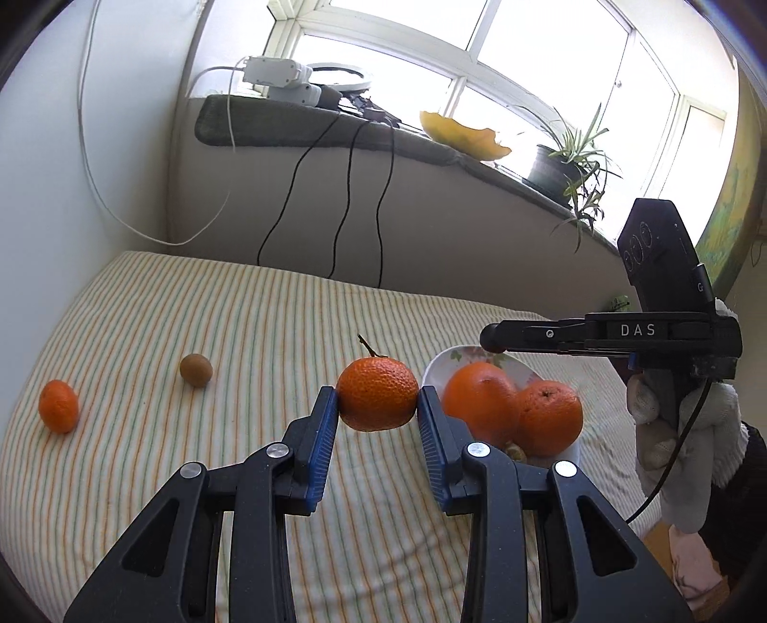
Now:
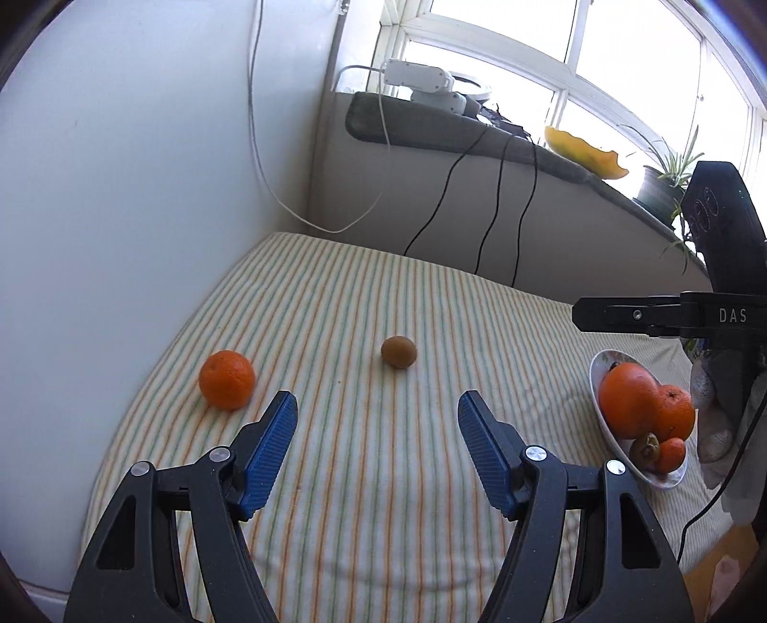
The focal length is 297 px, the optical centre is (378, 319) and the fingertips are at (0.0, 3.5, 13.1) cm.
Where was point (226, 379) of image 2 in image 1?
[51, 407]
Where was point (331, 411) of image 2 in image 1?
[135, 432]
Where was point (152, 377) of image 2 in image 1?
[16, 407]
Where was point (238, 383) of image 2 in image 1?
[59, 409]
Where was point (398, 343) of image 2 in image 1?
[191, 362]
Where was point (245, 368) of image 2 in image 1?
[66, 395]
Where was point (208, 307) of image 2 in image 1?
[56, 336]
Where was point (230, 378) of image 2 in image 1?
[53, 405]
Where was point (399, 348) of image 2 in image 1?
[193, 367]
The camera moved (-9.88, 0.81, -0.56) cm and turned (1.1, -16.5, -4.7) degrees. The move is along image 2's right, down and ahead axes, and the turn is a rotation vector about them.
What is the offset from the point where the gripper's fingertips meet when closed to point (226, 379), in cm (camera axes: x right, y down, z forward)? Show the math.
Same point in image 1: (51, 407)
Lens distortion: too large to triangulate
Estimated depth ≈ 16.2 cm
Right of the camera ≈ -9.3 cm
Down from the camera ≈ 3.6 cm
From the fingertips = (right, down, depth) − fingertips = (-9.3, 3.6, 16.2) − (0.0, 3.5, 13.1) = (-9.3, 0.1, 3.1) cm
Between the fingers? no
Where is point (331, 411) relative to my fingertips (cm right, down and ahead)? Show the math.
Same point in image 1: (135, 432)
Lens distortion: too large to triangulate
Estimated depth ≈ 19.2 cm
Right of the camera ≈ -3.2 cm
Down from the camera ≈ 6.2 cm
From the fingertips = (right, down, depth) − fingertips = (-3.2, 6.2, 19.2) − (0.0, 3.5, 13.1) = (-3.2, 2.7, 6.1) cm
Between the fingers? no
